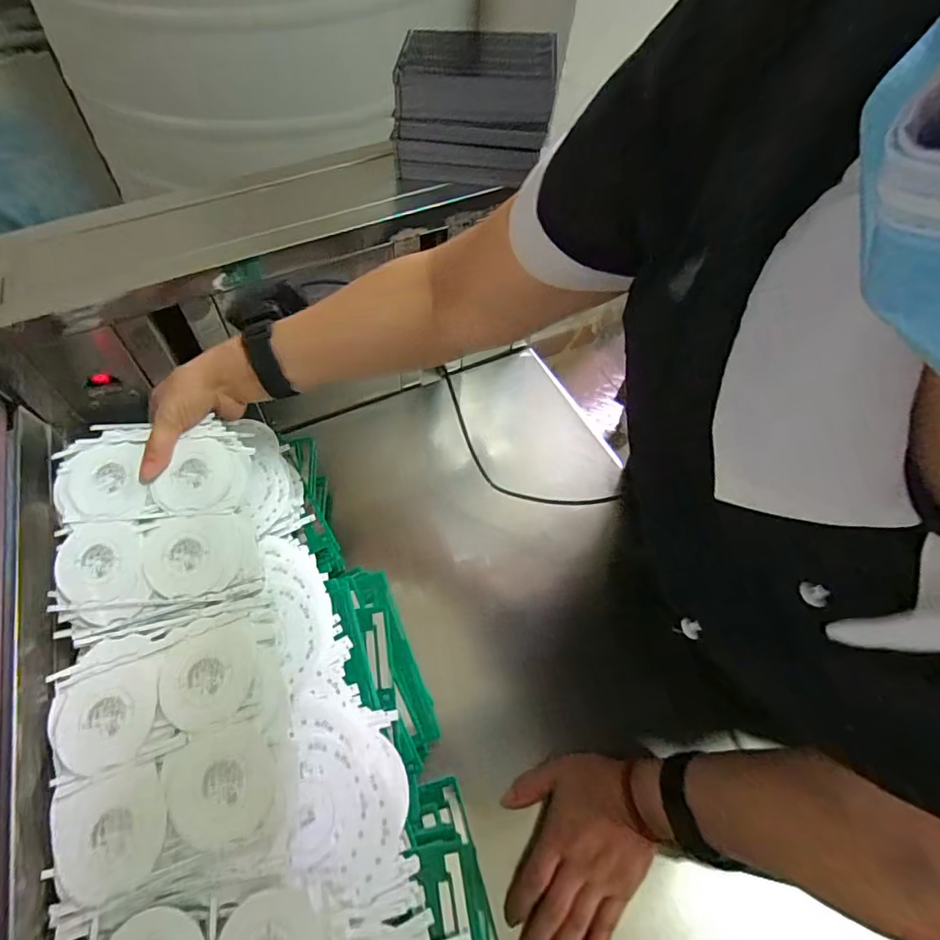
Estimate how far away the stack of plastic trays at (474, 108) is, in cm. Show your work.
Edges: (394, 108), (552, 108)
Actual span: about 15.8 cm
Span in pixels = 552 - 394 = 158 px
Focal length: about 530 px
Depth = focal length * actual span / span in pixels = 530 * 15.8 / 158 = 53.0 cm
